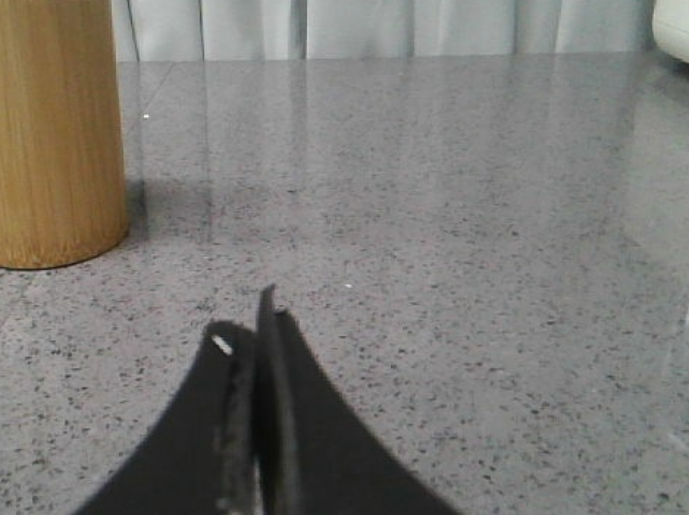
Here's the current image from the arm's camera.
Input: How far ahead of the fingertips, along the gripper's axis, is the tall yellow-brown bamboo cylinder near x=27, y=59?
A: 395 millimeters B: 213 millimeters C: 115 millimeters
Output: B: 213 millimeters
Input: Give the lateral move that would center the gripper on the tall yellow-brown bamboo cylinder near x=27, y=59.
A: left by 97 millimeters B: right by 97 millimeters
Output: A: left by 97 millimeters
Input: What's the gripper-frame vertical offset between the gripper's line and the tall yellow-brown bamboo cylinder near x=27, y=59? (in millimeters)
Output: up by 8 millimeters
